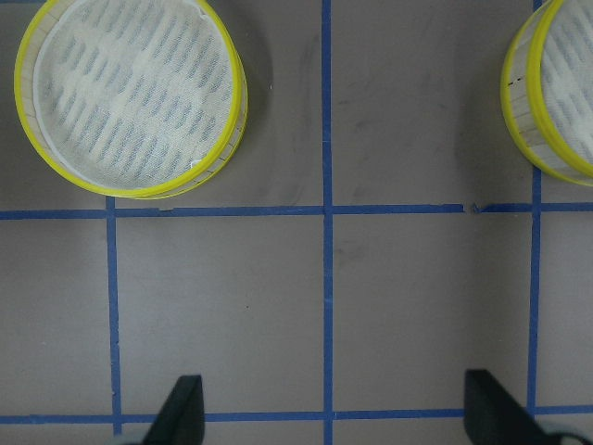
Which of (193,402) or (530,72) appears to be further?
(530,72)

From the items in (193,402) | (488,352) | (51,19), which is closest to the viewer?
(193,402)

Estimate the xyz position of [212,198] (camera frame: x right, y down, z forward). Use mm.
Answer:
(-100, -23, 479)

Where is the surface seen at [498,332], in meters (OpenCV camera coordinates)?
(0.227, 0.130, 0.493)

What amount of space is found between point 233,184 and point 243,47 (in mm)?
149

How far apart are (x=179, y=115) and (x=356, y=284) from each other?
0.266 meters

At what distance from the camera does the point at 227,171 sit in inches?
18.79

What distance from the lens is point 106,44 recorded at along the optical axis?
43.6 cm

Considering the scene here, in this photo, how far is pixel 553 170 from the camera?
45.7 cm

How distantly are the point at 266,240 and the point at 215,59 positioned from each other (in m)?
0.199

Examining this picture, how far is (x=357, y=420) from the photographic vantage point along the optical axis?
0.497 meters

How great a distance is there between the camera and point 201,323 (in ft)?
1.602

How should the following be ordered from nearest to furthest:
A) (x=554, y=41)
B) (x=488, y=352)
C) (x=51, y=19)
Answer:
(x=51, y=19) < (x=554, y=41) < (x=488, y=352)

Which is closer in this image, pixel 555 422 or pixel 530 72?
pixel 530 72

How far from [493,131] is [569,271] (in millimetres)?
183

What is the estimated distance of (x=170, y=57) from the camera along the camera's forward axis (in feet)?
1.450

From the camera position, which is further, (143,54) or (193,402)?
(143,54)

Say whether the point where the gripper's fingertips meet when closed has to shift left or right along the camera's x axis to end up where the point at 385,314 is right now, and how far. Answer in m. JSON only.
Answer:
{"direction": "right", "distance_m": 0.085}

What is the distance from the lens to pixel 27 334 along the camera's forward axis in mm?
487

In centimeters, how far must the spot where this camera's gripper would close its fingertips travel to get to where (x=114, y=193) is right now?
33.7

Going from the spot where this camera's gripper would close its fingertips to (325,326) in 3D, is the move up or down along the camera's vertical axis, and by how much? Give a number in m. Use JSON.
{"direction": "down", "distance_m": 0.063}

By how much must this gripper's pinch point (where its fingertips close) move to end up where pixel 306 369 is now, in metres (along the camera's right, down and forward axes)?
(-0.006, 0.112, 0.333)

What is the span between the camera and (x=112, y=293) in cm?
48.5

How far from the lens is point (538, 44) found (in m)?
0.412

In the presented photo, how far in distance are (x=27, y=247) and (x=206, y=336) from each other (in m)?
0.225

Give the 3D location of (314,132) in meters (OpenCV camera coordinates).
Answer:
(0.014, -0.097, 0.476)

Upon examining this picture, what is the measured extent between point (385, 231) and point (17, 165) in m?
0.418
